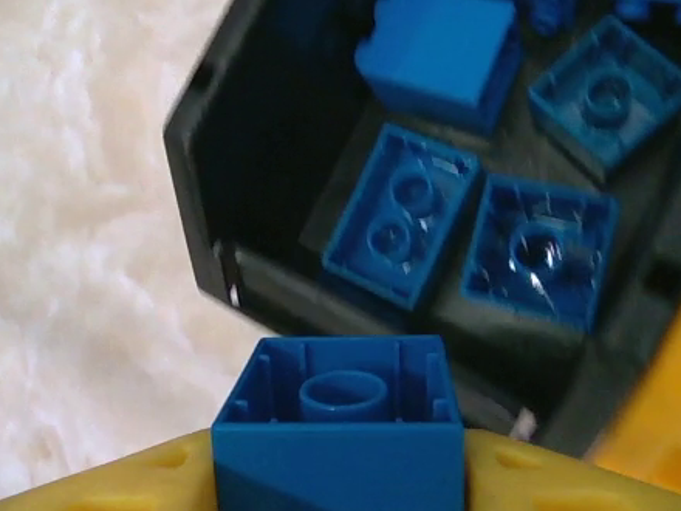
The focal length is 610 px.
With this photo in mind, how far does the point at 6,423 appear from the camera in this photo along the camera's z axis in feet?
0.834

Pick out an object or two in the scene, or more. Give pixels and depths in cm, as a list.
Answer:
- black bin (251, 115): 16.4 cm
- blue lego (338, 463): 7.6 cm

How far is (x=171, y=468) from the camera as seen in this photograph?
7.8 cm

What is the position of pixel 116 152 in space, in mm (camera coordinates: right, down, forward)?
(-95, -44, 256)

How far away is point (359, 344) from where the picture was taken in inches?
4.03

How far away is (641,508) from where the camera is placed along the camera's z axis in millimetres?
68

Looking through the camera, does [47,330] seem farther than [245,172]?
Yes

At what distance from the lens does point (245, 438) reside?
3.04 inches

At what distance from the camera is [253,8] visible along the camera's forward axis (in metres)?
0.147

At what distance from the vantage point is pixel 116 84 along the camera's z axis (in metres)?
0.261

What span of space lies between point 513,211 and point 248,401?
0.093 metres

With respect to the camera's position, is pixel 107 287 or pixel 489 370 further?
pixel 107 287

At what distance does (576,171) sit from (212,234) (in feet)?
0.372

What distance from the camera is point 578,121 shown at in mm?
177

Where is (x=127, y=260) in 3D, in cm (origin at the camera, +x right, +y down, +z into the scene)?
(-8.6, 0.2, 24.6)

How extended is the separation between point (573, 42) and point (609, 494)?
0.163 m

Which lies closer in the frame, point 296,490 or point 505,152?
point 296,490

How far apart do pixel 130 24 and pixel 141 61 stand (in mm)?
21
